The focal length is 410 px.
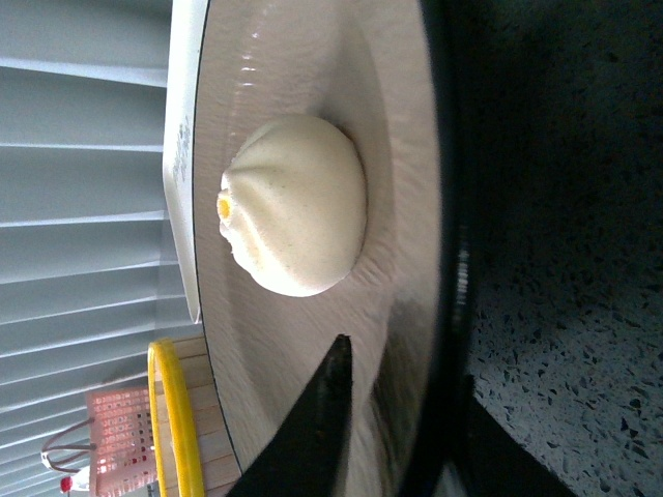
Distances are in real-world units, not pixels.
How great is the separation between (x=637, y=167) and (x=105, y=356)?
124.0 cm

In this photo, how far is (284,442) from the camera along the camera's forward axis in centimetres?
6.4

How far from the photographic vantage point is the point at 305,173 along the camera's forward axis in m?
0.116

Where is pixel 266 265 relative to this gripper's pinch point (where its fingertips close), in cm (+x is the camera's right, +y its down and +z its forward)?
(-2.7, -1.9, 1.9)

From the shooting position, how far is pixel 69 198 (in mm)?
649

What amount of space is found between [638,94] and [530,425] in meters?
0.083

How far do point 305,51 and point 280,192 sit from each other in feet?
0.219

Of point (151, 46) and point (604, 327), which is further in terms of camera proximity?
point (151, 46)

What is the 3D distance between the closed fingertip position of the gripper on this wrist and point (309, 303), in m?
0.072

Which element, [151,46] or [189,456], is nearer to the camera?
[189,456]

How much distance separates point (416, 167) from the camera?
0.244 ft

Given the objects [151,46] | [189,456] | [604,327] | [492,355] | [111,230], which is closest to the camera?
[604,327]

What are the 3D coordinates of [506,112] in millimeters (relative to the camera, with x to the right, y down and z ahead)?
(46, -38, 109)

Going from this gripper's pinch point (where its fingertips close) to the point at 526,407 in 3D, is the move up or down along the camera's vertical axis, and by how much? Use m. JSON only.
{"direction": "down", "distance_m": 0.019}

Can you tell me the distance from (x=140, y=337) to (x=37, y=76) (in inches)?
28.82

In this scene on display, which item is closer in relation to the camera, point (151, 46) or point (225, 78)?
point (225, 78)

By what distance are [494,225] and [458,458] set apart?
0.070 metres

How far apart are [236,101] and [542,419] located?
6.95 inches

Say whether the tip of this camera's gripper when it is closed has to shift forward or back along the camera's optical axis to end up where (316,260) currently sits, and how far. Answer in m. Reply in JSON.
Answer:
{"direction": "forward", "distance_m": 0.019}

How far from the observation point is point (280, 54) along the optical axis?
0.532 ft

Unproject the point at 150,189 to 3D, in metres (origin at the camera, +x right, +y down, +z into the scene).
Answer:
(-0.313, -0.110, 0.710)

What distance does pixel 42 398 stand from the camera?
112.6 cm

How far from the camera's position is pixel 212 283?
0.759 ft

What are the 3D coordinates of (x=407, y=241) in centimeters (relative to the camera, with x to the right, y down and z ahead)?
(1.4, -0.2, 7.8)

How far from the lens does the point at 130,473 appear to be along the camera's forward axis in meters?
0.940

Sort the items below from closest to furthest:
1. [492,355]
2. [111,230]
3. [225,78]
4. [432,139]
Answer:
[432,139] < [492,355] < [225,78] < [111,230]

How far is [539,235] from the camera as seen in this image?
4.08 inches
